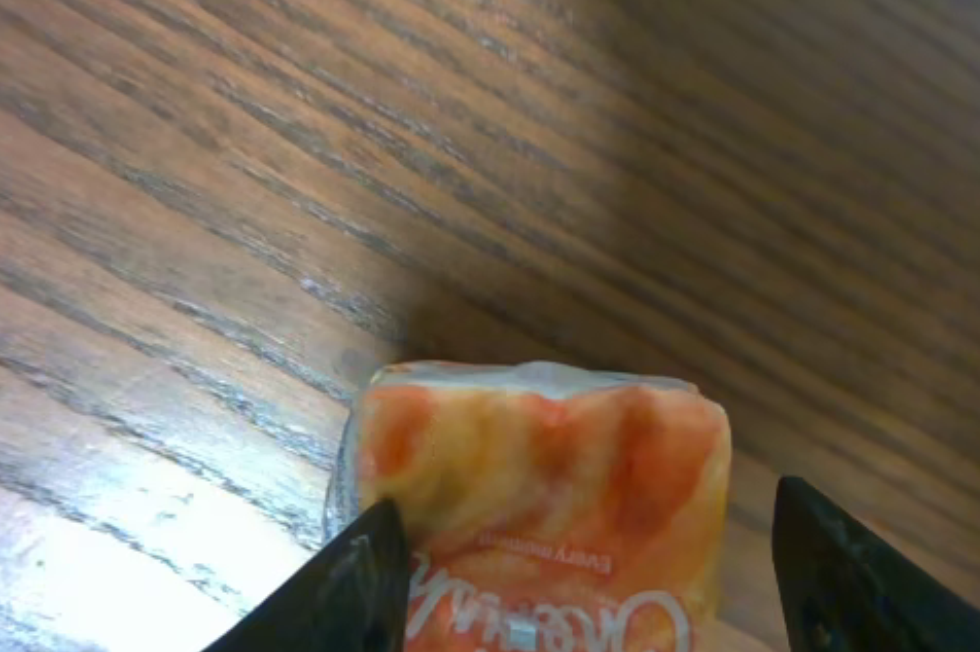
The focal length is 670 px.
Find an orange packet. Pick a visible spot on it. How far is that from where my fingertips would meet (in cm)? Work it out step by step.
Where the fingertips would meet: pixel (565, 550), depth ≈ 9.5 cm
Orange packet: pixel (546, 463), depth ≈ 9.0 cm
Ahead = object depth - fingertip depth = 9.0 - 9.5 = -0.5 cm
Right of the fingertips ≈ -0.2 cm
Down from the fingertips ≈ -1.4 cm
Distance = √(ahead² + right² + down²) = √((-0.5)² + (-0.2)² + (-1.4)²) = 1.5 cm
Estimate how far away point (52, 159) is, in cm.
10.0
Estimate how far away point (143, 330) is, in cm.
10.3
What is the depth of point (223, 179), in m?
0.105
